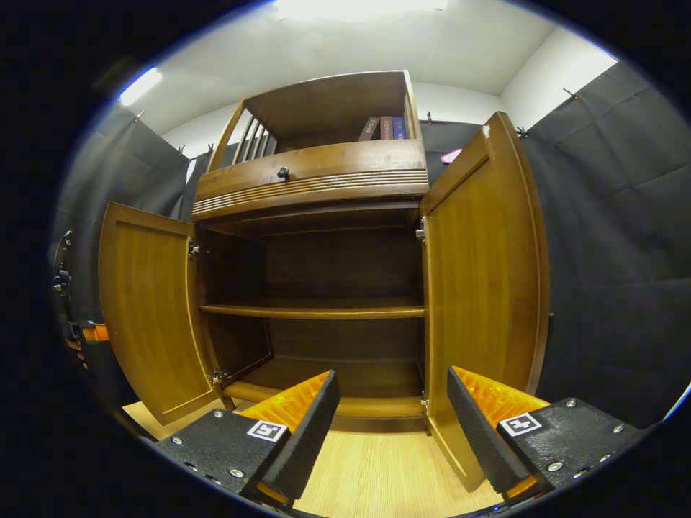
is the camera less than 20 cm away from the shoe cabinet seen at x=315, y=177 no
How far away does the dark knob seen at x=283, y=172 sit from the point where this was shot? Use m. approx. 0.447 m
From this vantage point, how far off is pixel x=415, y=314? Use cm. approx. 41.9 cm
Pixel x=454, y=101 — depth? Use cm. approx. 164.8 cm
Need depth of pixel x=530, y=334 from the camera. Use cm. approx. 10.9 cm
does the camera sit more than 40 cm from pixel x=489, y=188 no
